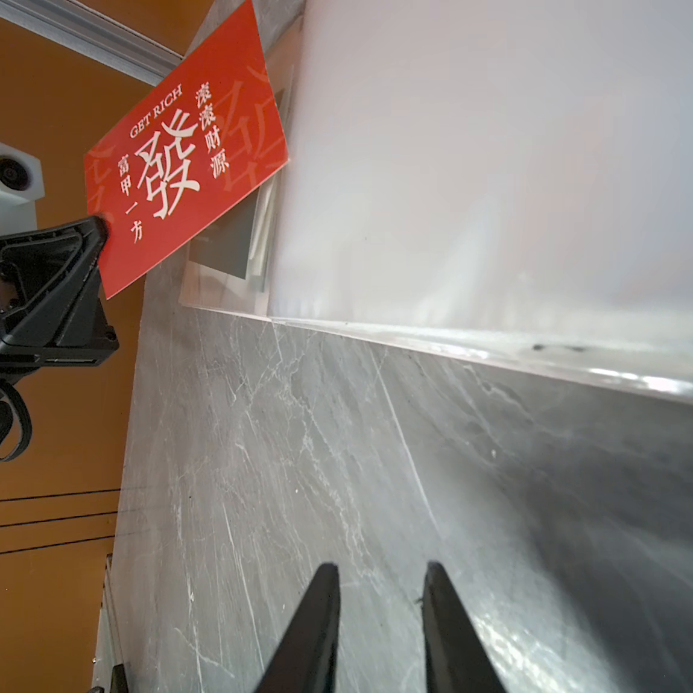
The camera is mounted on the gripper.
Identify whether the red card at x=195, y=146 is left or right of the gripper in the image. Left
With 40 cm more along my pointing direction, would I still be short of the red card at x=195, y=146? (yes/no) No
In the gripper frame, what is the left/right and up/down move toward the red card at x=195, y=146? Left 10.1 cm, up 8.3 cm
